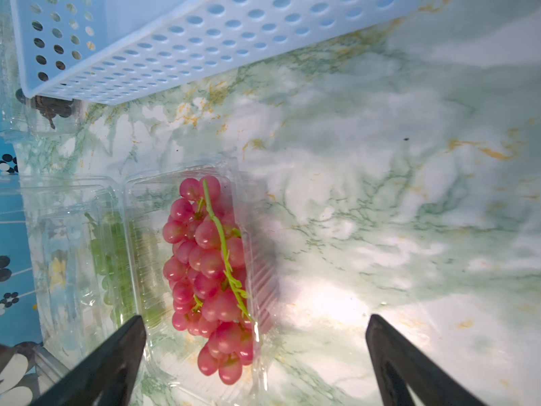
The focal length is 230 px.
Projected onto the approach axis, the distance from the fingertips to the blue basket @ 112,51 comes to 10.7 cm.
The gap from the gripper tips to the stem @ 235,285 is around 5.3 cm.
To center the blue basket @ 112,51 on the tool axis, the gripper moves 9.1 cm left and 10.2 cm up.
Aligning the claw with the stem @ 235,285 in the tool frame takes 1.0 cm left and 2.5 cm down.
